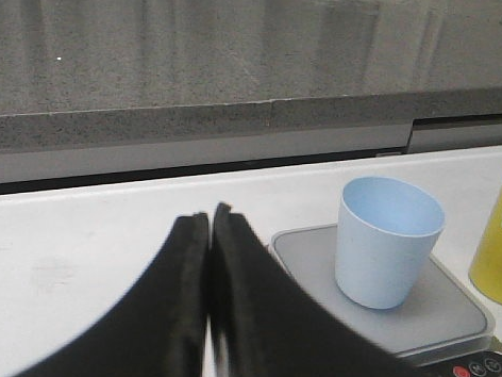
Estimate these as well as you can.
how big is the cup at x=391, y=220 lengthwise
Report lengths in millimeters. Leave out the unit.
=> 99
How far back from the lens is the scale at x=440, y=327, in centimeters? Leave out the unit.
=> 39.2
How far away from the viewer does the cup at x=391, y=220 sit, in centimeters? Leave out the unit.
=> 41.1
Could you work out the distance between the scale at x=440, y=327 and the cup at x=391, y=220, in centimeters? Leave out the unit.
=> 8.3
